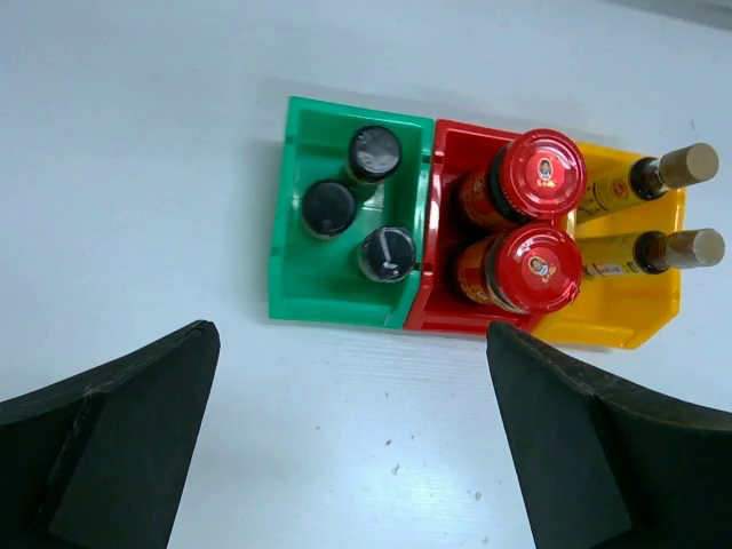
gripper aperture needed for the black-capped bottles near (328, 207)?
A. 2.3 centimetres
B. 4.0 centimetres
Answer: B.
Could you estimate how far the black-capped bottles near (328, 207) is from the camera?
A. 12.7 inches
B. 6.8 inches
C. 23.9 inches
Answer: A.
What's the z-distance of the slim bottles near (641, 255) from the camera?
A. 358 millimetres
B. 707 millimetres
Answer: A.
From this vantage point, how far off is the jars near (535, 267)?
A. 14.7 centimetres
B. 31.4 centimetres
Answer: B.
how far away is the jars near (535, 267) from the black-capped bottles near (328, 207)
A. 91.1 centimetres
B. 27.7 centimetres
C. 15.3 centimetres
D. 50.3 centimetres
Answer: C.
